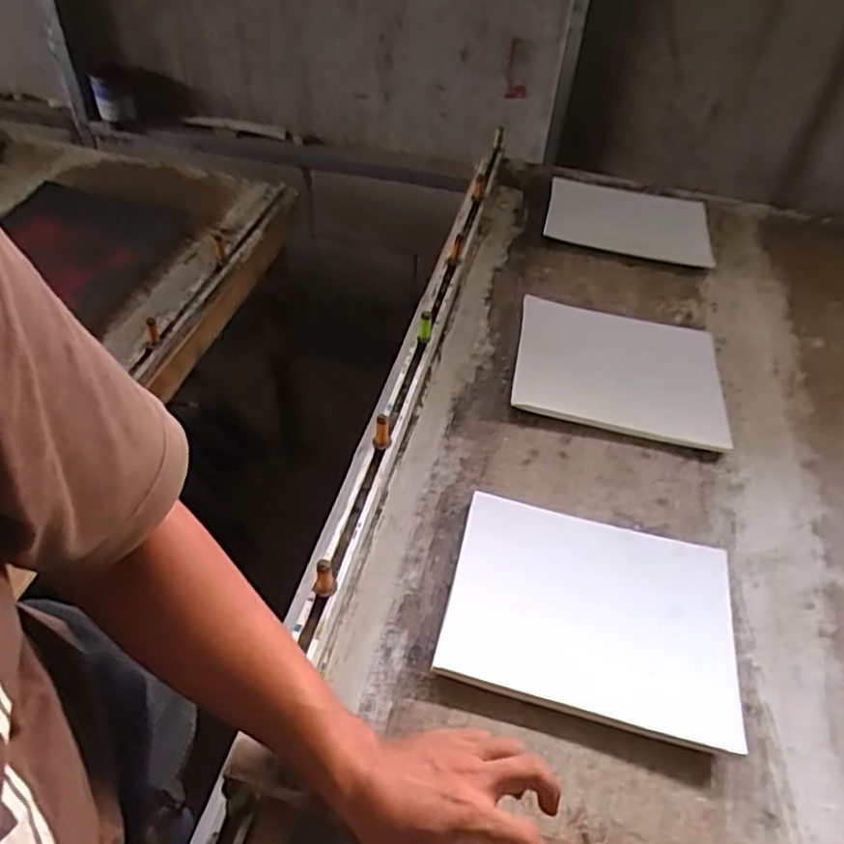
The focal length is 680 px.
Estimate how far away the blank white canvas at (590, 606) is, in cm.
66.7
